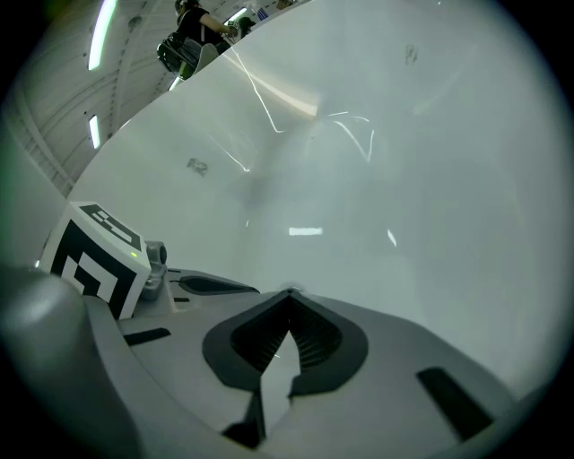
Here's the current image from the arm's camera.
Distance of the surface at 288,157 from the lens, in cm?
approximately 43.9 centimeters

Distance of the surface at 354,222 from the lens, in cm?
approximately 22.8 centimeters

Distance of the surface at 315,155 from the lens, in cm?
approximately 37.4 centimeters

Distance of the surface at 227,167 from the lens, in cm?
approximately 38.9 centimeters

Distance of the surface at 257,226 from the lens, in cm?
approximately 35.5 centimeters

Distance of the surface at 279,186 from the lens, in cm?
approximately 38.8 centimeters

